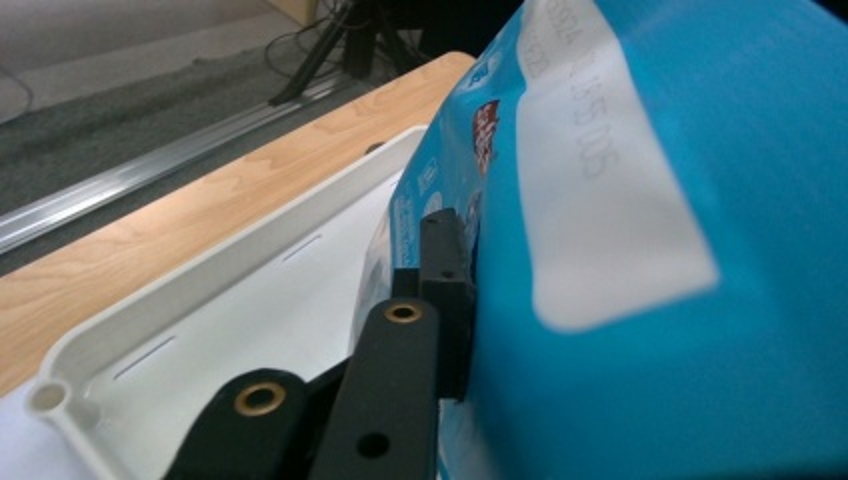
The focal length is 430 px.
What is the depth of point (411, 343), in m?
0.067
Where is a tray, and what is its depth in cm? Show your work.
Location: (249, 311)
Edges: (213, 248), (293, 370)
Span in the image = √((293 − 213)² + (370 − 248)²) = 146 px
True span ≈ 8.6 cm
Depth = focal length × true span / span in the image = 430 × 8.6 / 146 = 25.3 cm
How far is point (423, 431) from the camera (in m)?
0.052
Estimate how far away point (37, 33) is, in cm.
135.7
